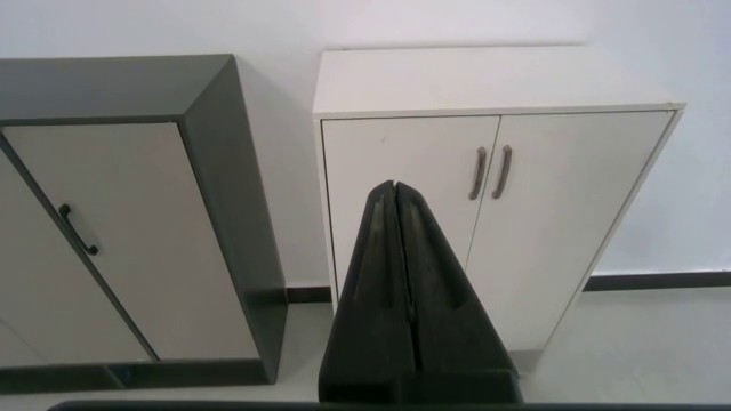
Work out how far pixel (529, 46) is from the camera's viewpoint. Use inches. Somewhere near 28.5 inches.
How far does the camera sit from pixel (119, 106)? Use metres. The camera is 0.522 metres from pixel (119, 106).
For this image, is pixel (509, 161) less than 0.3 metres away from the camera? Nope
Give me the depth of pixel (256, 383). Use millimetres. Somewhere near 974 millimetres.
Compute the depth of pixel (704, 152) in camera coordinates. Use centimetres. Close to 90.9 centimetres.
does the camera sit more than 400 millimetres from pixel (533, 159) Yep
